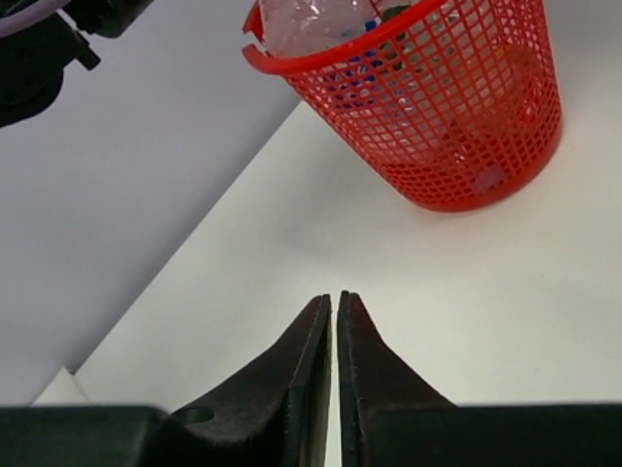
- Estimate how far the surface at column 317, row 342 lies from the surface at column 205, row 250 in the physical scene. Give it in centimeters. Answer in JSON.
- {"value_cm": 63.3}
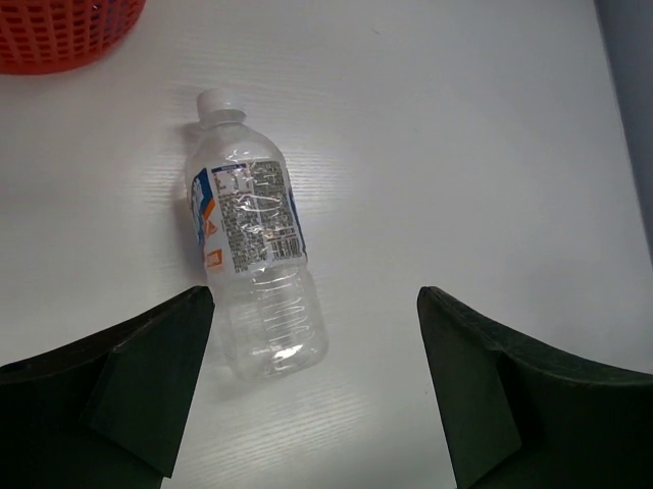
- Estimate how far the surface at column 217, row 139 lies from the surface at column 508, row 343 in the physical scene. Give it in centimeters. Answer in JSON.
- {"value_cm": 22.1}
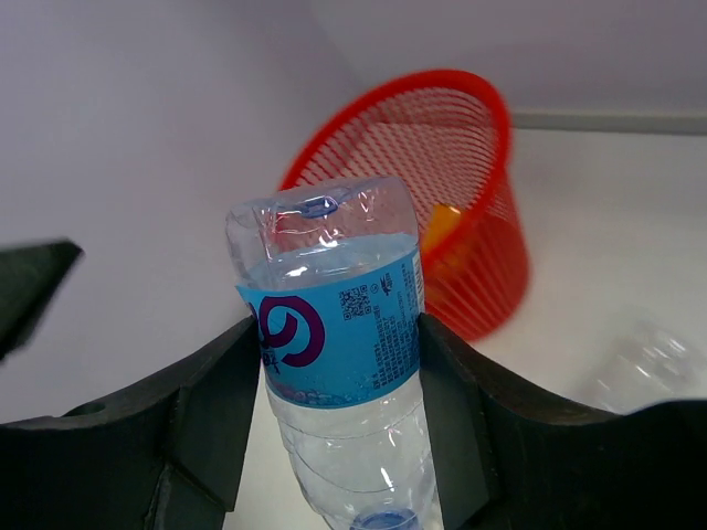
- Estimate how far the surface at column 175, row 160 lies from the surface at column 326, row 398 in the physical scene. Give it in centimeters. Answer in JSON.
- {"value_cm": 58.5}
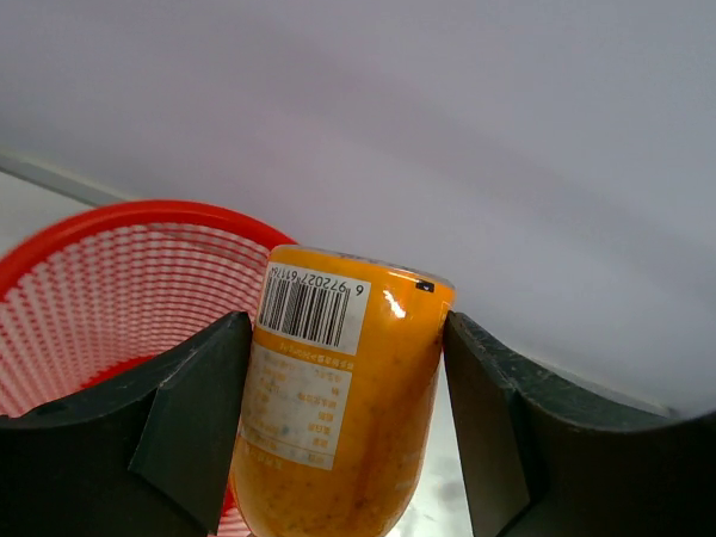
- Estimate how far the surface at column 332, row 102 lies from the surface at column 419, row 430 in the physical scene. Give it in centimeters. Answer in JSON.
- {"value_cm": 39.2}
